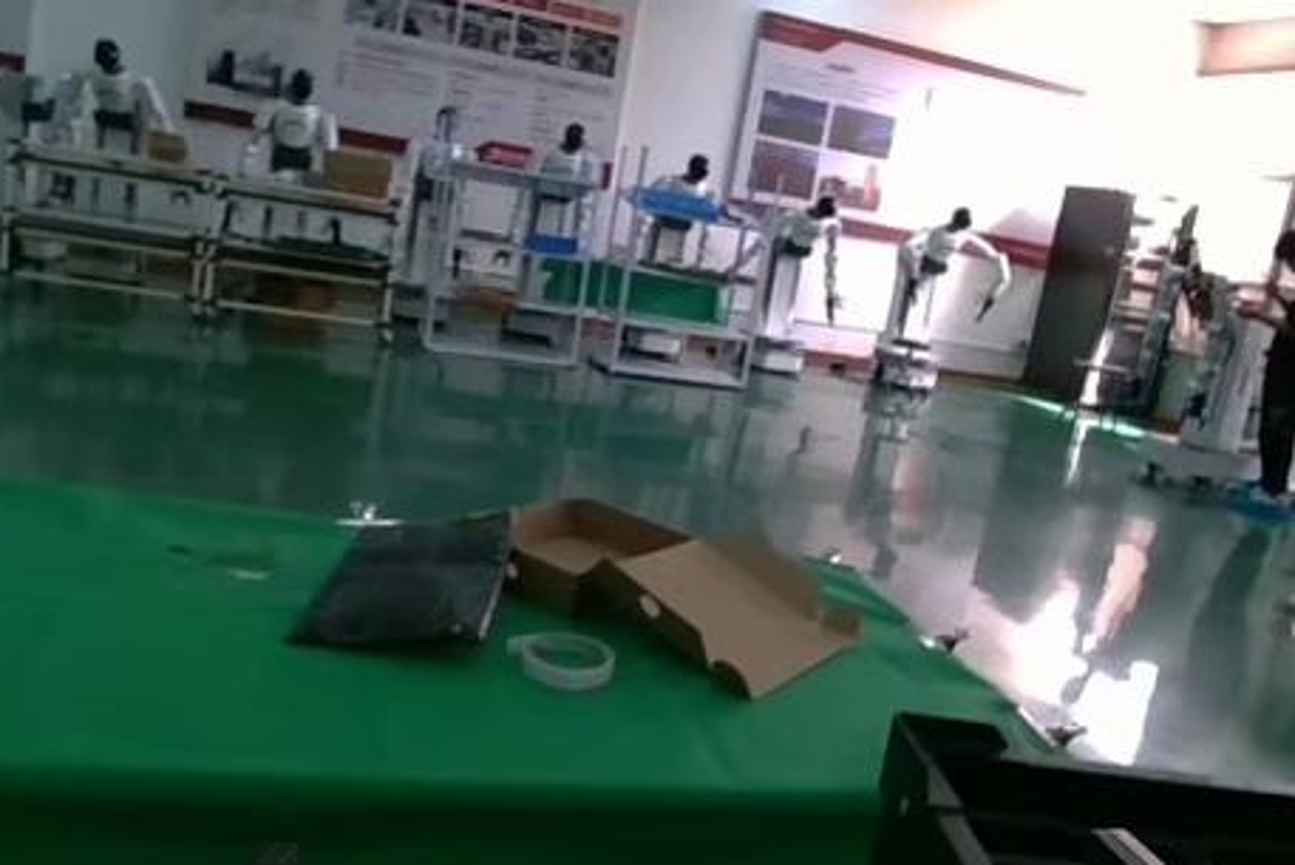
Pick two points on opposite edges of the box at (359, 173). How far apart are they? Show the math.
True size ≈ 42.2 cm
Edges: (325, 168), (393, 179)
Size in pixels = √((393 − 325)² + (179 − 168)²) = 69 px
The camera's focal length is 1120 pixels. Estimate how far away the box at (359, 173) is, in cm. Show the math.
Depth = focal length × true size ÷ size in pixels = 1120 × 42.2 ÷ 69 = 685.0 cm
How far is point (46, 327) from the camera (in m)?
5.669
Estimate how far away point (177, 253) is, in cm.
666.0
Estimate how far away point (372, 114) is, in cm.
769.4
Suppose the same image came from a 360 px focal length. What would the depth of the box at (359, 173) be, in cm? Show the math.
Depth = focal length × true size ÷ size in pixels = 360 × 42.2 ÷ 69 = 220.2 cm
